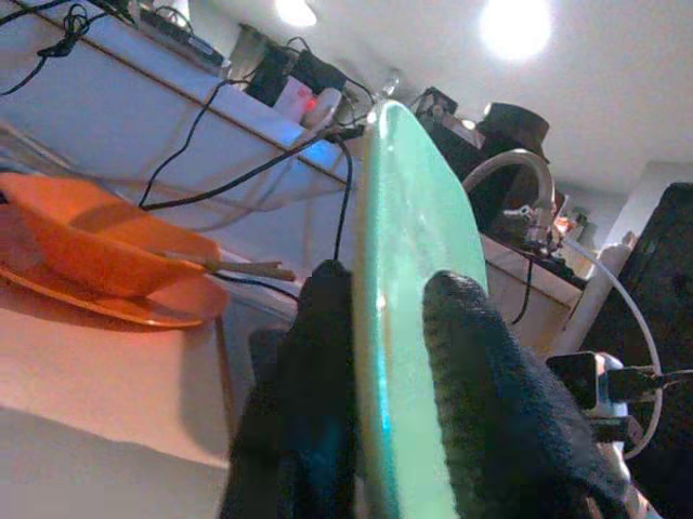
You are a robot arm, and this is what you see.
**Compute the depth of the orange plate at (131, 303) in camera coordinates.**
Looks like 37.5 centimeters.

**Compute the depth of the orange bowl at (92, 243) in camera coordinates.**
Looks like 31.1 centimeters.

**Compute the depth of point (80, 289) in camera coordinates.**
Looks like 34.4 centimeters.

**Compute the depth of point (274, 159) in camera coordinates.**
Looks like 54.4 centimeters.

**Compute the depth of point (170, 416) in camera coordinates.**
Looks like 26.0 centimeters.

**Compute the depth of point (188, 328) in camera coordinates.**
Looks like 40.0 centimeters.

